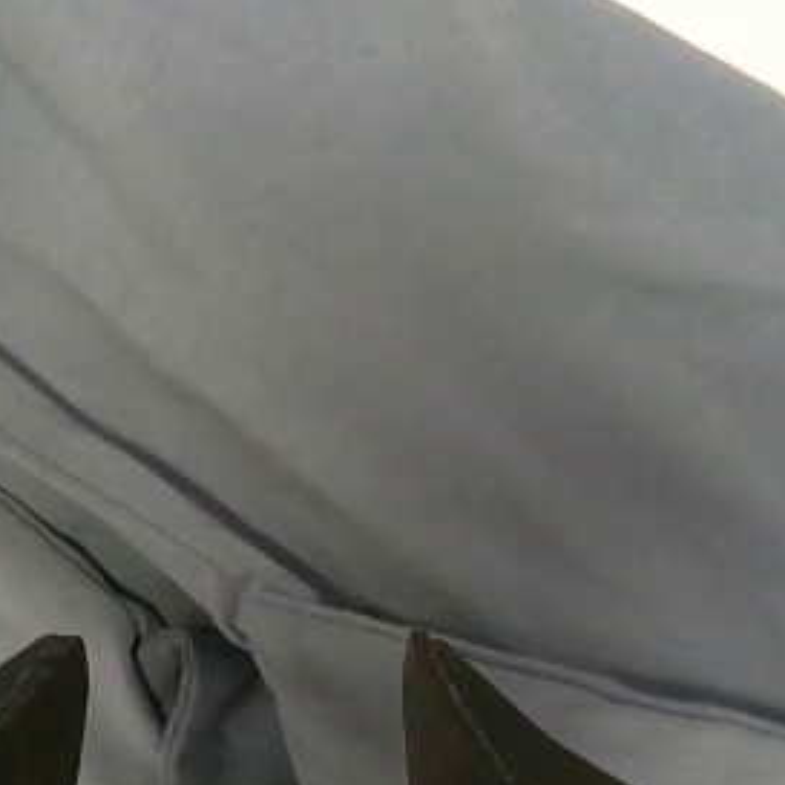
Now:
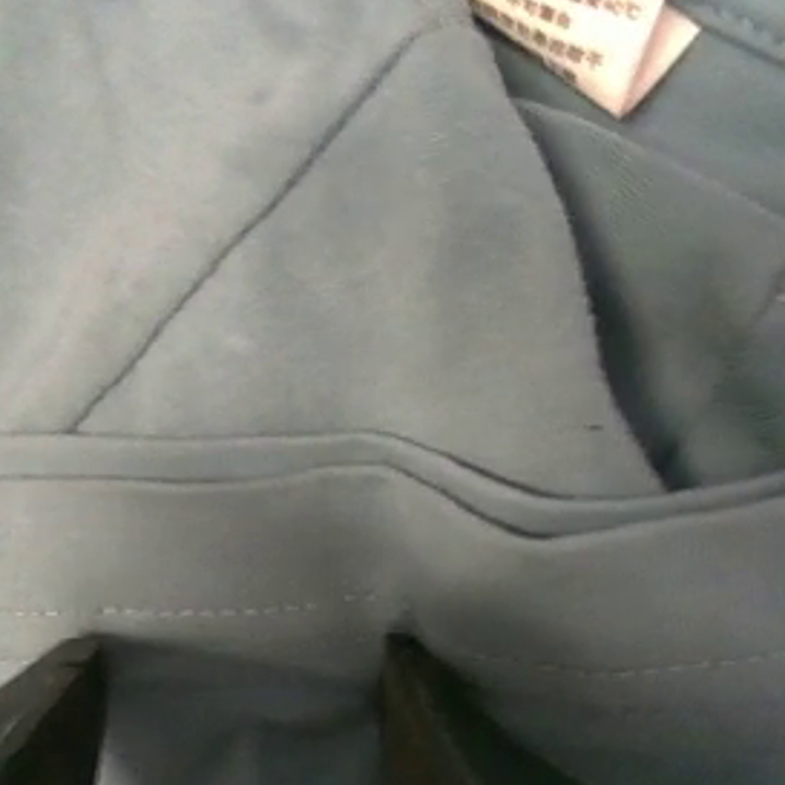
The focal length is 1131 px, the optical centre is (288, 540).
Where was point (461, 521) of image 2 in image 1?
moved
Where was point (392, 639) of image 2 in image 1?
moved
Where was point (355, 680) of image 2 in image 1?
moved
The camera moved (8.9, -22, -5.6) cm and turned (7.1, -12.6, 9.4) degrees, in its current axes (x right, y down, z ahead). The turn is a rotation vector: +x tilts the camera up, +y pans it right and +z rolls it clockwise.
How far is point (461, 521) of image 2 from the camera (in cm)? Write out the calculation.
Same point in image 1: it moved, so can't triangulate
Depth: about 13.2 cm
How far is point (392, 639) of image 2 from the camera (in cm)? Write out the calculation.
Same point in image 1: it moved, so can't triangulate
Depth: about 13.9 cm
